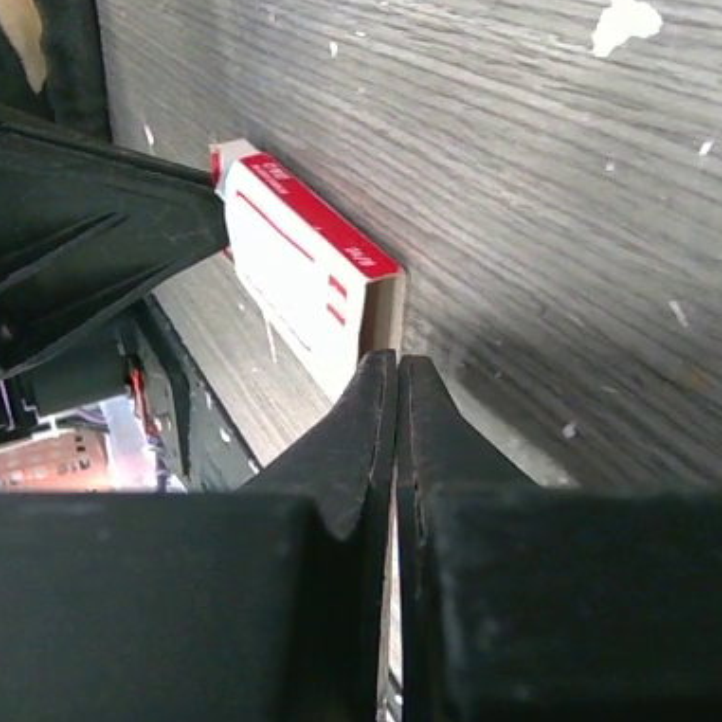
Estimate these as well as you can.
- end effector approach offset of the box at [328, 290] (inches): 0.8
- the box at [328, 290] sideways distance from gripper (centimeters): left: 1.5
